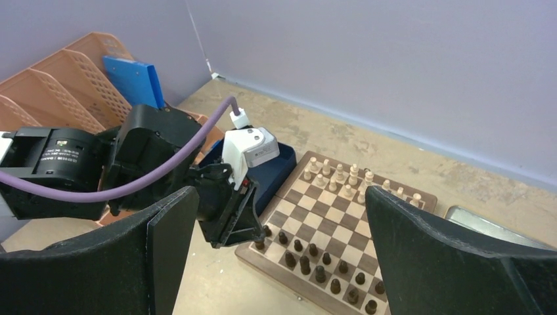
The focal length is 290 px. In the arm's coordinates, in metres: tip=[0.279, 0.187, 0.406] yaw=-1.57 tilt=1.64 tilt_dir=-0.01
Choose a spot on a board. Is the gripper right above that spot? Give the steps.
Board: at (320, 216)
Where the gripper would land: below the picture
Gap right in the picture ≈ 0.023 m
Gap up in the picture ≈ 0.206 m
Picture right, in the arm's axes = (cos(yaw), sin(yaw)) = (cos(-1.57), sin(-1.57)) = (0.001, -1.000)
Picture up, in the arm's axes = (-sin(yaw), cos(yaw)) = (1.000, 0.001)
Move = gap right · picture right + gap up · picture up = 0.023 · (0.001, -1.000) + 0.206 · (1.000, 0.001) = (0.206, -0.023) m
New position = tip + move = (0.279, 0.187) + (0.206, -0.023) = (0.485, 0.164) m
Distance to move = √(0.206² + (-0.023)²) = 0.207 m
Lined up (within 0.02 m)? 0.207 ≥ 0.02, so no
